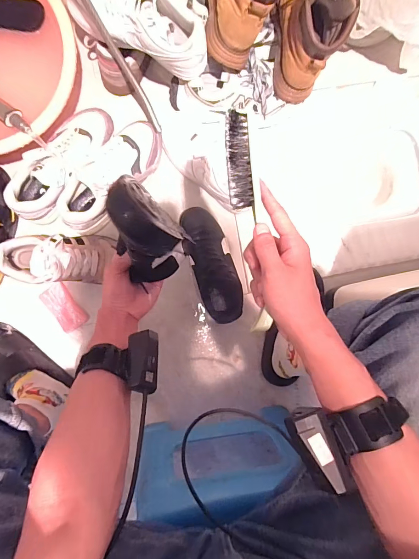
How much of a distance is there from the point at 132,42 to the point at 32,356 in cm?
61.8

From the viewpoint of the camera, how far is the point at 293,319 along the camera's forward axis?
1.027 feet

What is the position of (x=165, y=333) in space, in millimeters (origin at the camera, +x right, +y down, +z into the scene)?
(-97, 119, 737)

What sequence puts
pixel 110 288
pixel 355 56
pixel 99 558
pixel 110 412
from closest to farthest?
pixel 99 558 < pixel 110 412 < pixel 110 288 < pixel 355 56

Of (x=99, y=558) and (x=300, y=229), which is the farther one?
(x=300, y=229)

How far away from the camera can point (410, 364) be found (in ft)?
1.038

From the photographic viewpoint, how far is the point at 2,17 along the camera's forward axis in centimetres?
63.1

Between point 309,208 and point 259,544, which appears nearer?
point 259,544

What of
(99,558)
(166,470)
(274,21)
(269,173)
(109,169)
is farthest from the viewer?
(269,173)

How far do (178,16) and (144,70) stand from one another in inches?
6.45

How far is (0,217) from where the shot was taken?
2.149ft

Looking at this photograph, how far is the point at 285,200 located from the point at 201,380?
640mm

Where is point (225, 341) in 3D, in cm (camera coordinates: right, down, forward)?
(3.6, 14.1, 76.0)

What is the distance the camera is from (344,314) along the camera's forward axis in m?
0.464

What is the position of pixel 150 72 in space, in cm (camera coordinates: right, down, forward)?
(-13.3, -46.4, 74.6)

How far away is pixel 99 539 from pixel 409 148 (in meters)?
1.057

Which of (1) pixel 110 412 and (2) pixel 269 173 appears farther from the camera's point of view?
(2) pixel 269 173

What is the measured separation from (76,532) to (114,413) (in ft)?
0.347

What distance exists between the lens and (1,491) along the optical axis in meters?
0.341

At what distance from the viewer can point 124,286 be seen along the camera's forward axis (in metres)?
0.454

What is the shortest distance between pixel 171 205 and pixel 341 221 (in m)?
0.582

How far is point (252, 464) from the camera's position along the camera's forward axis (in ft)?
2.498

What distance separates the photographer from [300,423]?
11.41 inches
